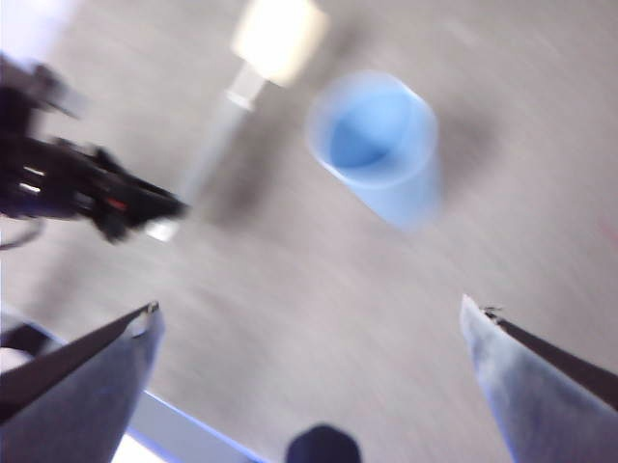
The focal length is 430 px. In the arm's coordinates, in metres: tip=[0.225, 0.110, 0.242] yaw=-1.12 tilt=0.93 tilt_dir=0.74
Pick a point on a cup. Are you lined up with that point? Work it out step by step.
Cup: pixel (377, 145)
Going straight down, the gripper lands at: (426, 406)
Gap right in the picture ~ -0.011 m
Gap up in the picture ~ 0.209 m
Picture right, in the arm's axes = (cos(yaw), sin(yaw)) = (cos(-1.12), sin(-1.12)) = (0.436, -0.900)
Picture up, in the arm's axes = (-sin(yaw), cos(yaw)) = (0.900, 0.436)
Move = gap right * picture right + gap up * picture up = -0.011 * (0.436, -0.900) + 0.209 * (0.900, 0.436) = (0.183, 0.101) m
Target = tip + move = (0.225, 0.110) + (0.183, 0.101) = (0.408, 0.211) m
Length of the move = sqrt(0.183**2 + 0.101**2) = 0.209 m
Lined up (within 0.02 m)? 0.209 >= 0.02, so no
